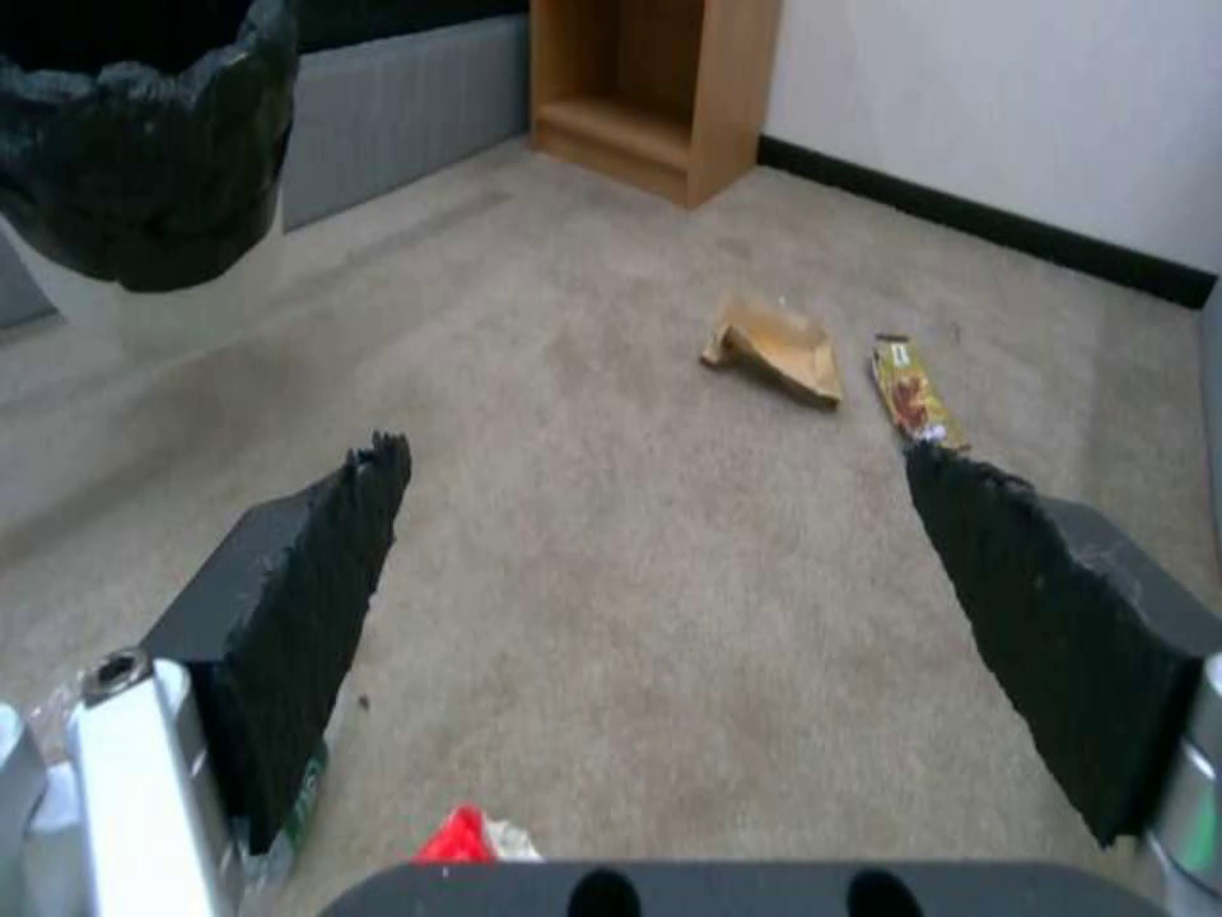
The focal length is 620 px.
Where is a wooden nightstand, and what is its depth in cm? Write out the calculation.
Pixel: (649, 96)
Endpoints: (528, 103), (766, 103)
Span in the image = 766 − 528 = 238 px
Actual span ≈ 50.8 cm
Depth = focal length × actual span ÷ span in the image = 620 × 50.8 ÷ 238 = 132.3 cm
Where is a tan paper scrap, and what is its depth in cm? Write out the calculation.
Pixel: (778, 349)
Endpoints: (715, 324), (838, 372)
Span in the image = √((838 − 715)² + (372 − 324)²) = 132 px
Actual span ≈ 16.0 cm
Depth = focal length × actual span ÷ span in the image = 620 × 16.0 ÷ 132 = 75.2 cm
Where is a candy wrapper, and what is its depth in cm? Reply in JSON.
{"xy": [912, 387], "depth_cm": 80.5}
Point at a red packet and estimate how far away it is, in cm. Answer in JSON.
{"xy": [477, 837], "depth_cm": 38.7}
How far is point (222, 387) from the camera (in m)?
0.723
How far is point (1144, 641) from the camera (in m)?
0.075
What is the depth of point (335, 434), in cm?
68.5
